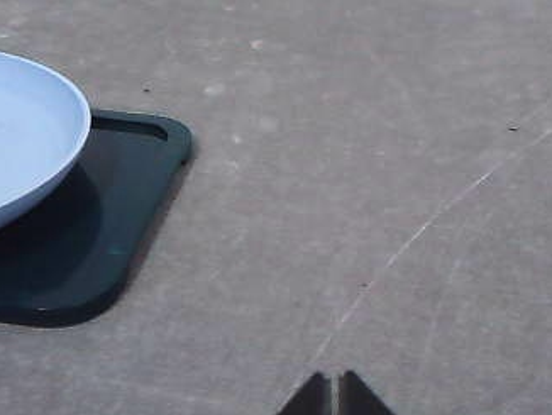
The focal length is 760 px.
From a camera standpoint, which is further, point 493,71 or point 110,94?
point 493,71

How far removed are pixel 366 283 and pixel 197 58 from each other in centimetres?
25.1

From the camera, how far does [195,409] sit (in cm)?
26.9

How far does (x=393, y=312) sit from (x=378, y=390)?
0.146 feet

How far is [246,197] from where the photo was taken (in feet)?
1.259

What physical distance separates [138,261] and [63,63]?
0.705 ft

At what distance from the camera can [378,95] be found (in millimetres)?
492

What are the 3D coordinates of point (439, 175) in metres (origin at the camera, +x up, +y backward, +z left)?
(0.018, -0.413, -0.089)

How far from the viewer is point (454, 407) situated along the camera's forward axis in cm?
27.5

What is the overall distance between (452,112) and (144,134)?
193 mm

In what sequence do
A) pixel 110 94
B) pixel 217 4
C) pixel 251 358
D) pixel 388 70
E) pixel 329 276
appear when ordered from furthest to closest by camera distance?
pixel 217 4, pixel 388 70, pixel 110 94, pixel 329 276, pixel 251 358

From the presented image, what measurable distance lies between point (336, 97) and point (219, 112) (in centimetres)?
7.8

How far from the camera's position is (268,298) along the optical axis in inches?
12.58

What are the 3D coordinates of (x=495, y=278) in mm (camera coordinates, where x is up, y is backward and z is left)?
(-32, -339, -99)

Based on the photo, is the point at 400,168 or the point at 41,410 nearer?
the point at 41,410

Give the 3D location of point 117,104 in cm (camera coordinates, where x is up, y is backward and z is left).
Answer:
(6.1, -46.0, 9.3)

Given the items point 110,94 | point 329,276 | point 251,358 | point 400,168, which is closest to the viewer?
point 251,358

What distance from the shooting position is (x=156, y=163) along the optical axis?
15.46 inches

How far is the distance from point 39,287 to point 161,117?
0.146m

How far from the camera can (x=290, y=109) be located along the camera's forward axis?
467 millimetres

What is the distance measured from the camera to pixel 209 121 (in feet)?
1.470

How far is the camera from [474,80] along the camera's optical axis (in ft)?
1.717
